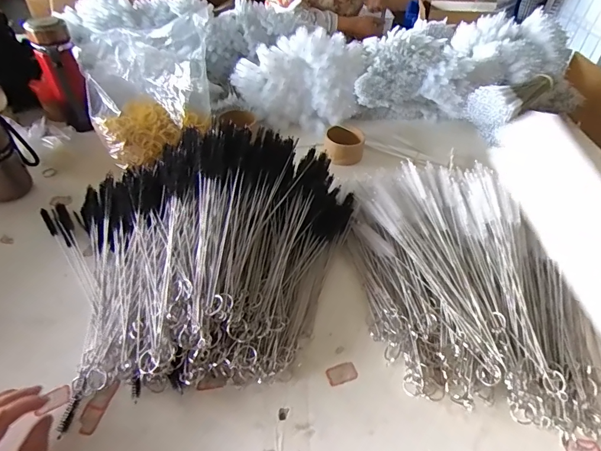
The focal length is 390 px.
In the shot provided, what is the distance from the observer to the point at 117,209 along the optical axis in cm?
57.2

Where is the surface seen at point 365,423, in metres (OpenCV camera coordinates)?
(0.073, 0.222, 0.435)

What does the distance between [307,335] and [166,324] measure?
17.6cm

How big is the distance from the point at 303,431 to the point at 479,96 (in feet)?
2.290

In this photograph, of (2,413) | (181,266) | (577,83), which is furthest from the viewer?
(577,83)

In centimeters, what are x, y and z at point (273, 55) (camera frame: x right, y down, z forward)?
(-5.3, -34.0, 76.9)

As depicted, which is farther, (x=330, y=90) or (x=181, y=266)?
(x=330, y=90)

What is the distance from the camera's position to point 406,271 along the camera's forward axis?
0.554 meters

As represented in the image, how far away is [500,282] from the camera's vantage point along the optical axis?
50.9 cm

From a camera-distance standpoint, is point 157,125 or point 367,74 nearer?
point 157,125

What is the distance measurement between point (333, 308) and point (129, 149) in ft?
1.506

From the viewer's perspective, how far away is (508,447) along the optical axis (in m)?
0.417

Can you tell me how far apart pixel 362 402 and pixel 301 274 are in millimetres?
177

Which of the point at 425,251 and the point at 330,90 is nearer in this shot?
the point at 425,251

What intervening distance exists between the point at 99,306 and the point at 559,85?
100.7 cm

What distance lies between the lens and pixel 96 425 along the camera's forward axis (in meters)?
0.433

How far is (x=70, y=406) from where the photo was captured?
44.1 cm

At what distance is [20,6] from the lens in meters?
1.706

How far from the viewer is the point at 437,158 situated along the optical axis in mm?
769

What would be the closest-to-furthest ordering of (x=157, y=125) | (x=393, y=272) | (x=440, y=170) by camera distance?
(x=393, y=272)
(x=440, y=170)
(x=157, y=125)

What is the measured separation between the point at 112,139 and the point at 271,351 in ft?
1.587

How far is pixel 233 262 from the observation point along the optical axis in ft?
1.632

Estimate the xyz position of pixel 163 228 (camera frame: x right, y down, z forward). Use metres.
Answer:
(-0.183, 0.003, 0.525)
